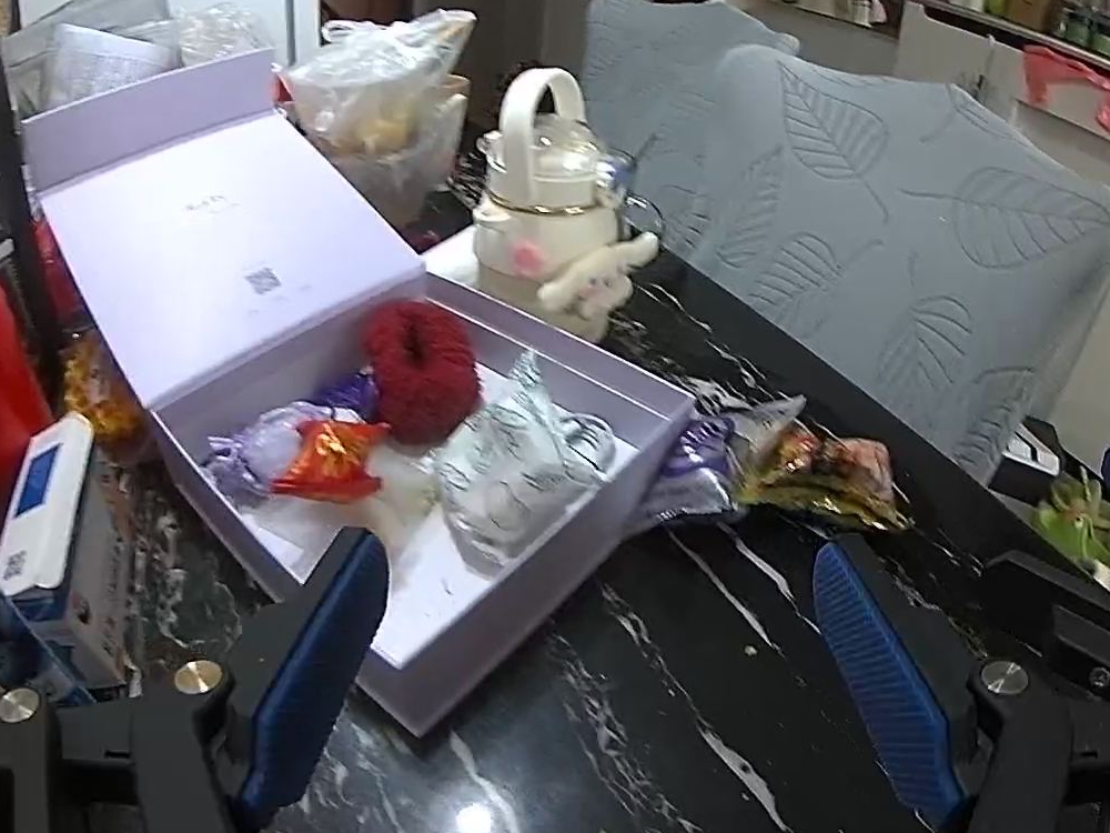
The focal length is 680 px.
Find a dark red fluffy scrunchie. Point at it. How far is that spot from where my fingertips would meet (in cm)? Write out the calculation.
Where the fingertips would meet: at (592, 533), depth ≈ 13.1 cm
Dark red fluffy scrunchie: at (421, 352), depth ≈ 41.1 cm
Forward = object depth - fingertip depth = 41.1 - 13.1 = 28.0 cm
Right of the fingertips ≈ -10.6 cm
Down from the fingertips ≈ -3.7 cm
Total distance = √(forward² + right² + down²) = √(28.0² + (-10.6)² + (-3.7)²) = 30.2 cm
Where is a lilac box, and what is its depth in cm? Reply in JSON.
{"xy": [230, 268], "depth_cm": 39.6}
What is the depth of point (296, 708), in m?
0.073
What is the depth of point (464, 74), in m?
3.363
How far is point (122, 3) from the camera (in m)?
0.469
